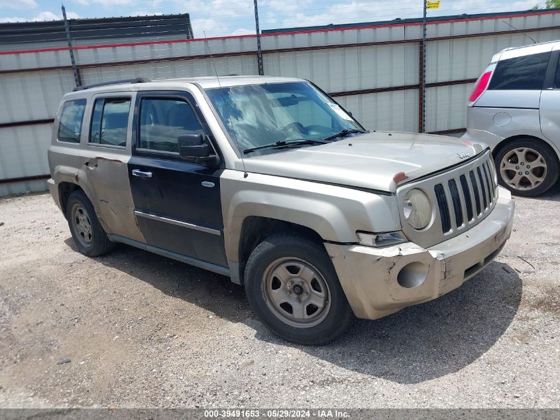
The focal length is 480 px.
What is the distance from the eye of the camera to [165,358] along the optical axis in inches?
137

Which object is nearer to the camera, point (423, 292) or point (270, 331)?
point (423, 292)

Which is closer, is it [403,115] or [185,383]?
[185,383]

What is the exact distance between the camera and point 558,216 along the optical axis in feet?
19.2

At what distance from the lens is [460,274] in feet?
10.2

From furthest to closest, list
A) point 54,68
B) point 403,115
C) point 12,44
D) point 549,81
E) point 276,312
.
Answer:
point 12,44 → point 403,115 → point 54,68 → point 549,81 → point 276,312

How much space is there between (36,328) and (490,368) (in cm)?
358

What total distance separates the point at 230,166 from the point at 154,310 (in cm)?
156

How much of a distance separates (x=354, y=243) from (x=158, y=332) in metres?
1.88

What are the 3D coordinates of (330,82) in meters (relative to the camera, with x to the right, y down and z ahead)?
(1.12, -2.83, 10.66)

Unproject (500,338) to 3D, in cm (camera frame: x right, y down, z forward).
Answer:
(155, 90, 336)

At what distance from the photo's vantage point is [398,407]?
9.04 feet

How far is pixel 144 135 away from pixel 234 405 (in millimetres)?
2585

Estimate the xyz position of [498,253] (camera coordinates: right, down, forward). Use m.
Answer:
(1.63, 0.32, 3.59)

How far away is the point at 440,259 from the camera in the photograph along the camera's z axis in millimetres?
2951

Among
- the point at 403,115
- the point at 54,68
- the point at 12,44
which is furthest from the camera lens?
the point at 12,44

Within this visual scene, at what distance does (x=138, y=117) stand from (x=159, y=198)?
32.9 inches

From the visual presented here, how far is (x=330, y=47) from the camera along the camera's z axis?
10453 mm

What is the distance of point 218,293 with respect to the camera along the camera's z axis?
4.47m

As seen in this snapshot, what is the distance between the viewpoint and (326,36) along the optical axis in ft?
34.1

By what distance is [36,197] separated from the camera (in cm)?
952

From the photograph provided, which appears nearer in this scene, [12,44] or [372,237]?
[372,237]

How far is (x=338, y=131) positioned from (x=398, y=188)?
1.54m
